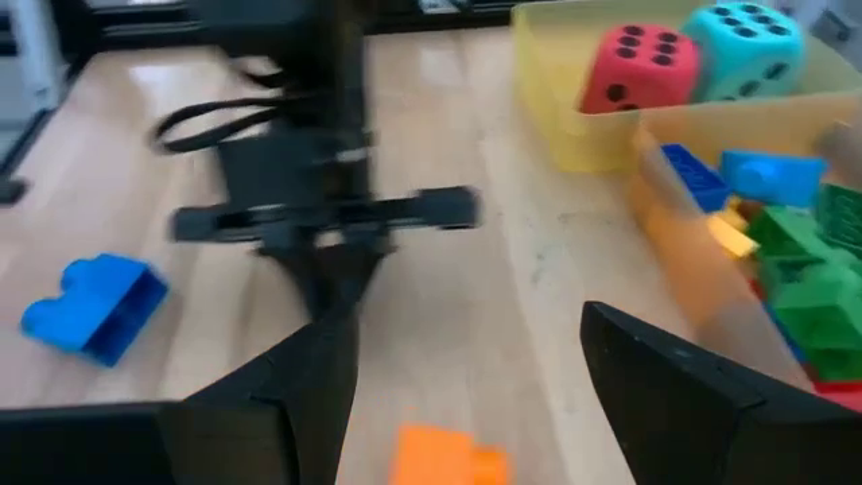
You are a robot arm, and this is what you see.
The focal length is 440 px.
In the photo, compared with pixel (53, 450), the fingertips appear higher.
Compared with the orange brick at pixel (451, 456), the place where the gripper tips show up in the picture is higher.
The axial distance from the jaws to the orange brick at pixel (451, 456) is 7.5 cm.
